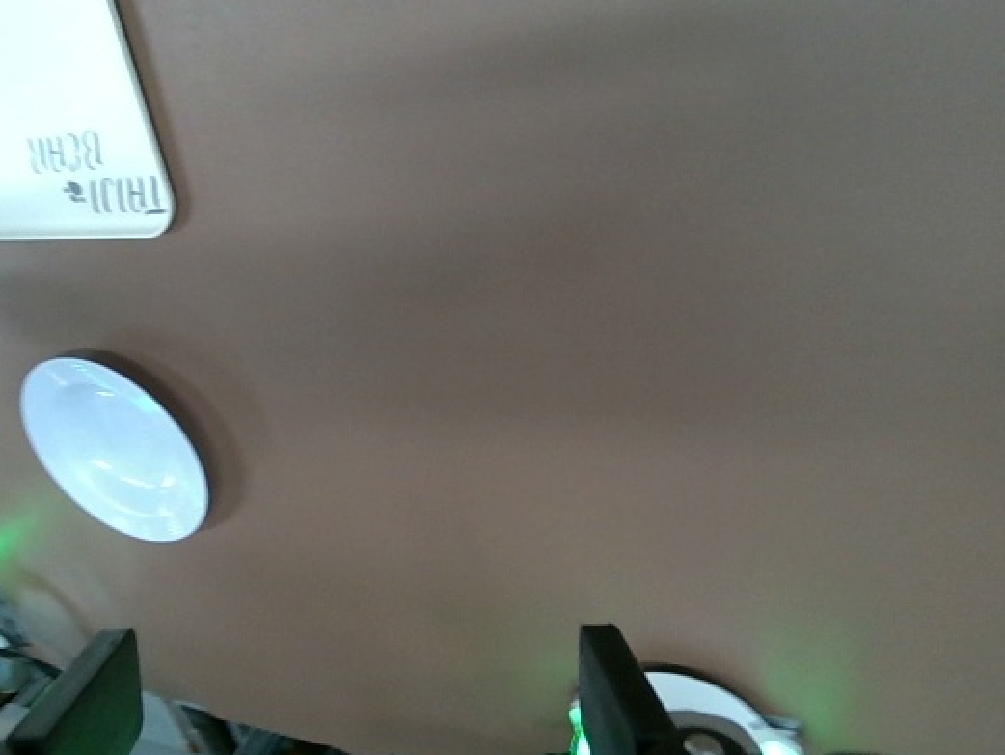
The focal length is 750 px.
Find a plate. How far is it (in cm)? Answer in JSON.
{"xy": [105, 439], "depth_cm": 75.5}
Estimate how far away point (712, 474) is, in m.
0.521
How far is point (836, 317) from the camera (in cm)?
43.6
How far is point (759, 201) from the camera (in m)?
0.421
